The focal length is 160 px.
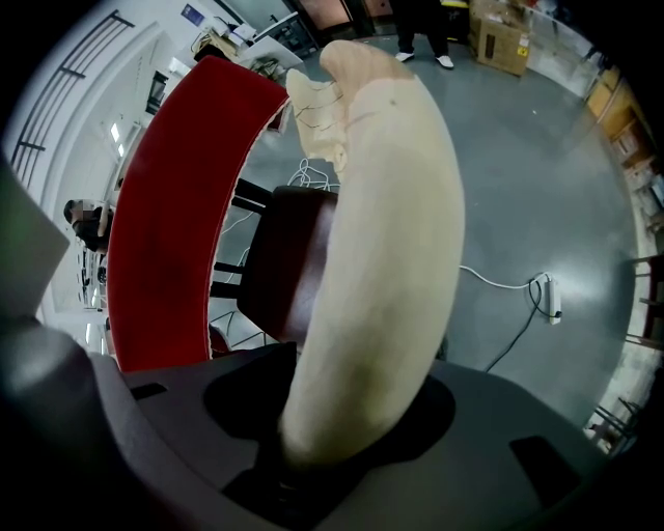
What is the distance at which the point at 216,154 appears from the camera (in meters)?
0.212

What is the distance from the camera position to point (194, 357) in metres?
0.270

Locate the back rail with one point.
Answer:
(384,228)

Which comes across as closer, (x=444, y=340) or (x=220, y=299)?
(x=444, y=340)

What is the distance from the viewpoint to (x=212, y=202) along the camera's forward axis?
0.816 feet

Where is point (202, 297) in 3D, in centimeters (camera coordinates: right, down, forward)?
(-27.2, 6.2, 28.7)

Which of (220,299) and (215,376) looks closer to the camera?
(215,376)

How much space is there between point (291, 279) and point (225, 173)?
268 mm

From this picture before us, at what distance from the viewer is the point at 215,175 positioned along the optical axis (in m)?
0.232

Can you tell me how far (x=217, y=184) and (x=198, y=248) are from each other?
12.9 centimetres

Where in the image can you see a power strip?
(553, 296)

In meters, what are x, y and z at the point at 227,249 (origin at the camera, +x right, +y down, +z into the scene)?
(-0.824, -0.158, 1.163)

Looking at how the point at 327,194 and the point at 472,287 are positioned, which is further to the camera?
the point at 472,287

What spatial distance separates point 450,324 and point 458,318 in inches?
1.51

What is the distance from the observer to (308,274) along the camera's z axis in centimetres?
34.7

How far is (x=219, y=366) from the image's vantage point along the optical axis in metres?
0.048

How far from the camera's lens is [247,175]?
1.169 m

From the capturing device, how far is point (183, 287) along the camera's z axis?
0.788ft

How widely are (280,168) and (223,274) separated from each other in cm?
92.9
